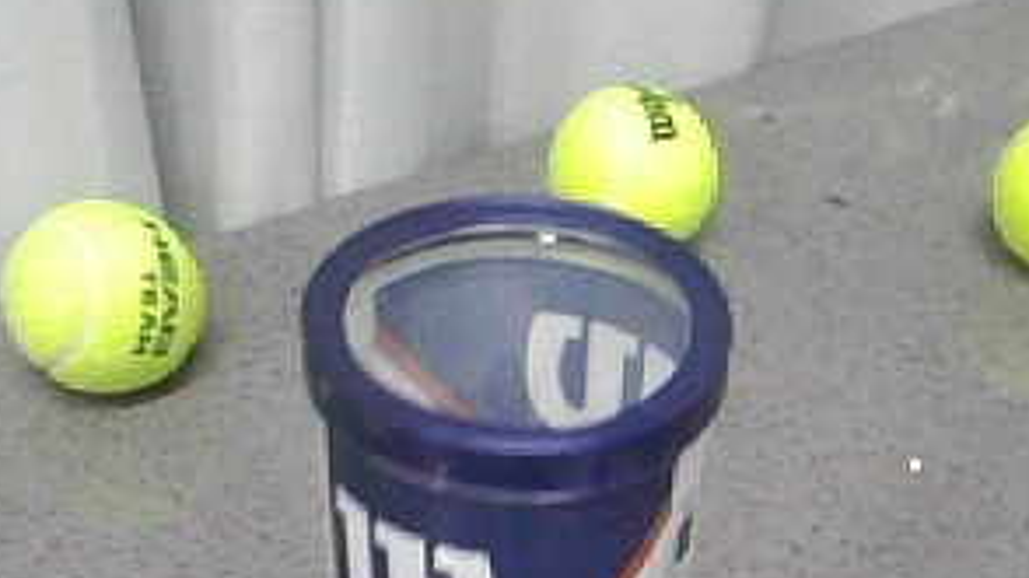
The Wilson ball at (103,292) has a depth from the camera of 56.6 centimetres.
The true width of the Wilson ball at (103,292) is 6.6 centimetres.
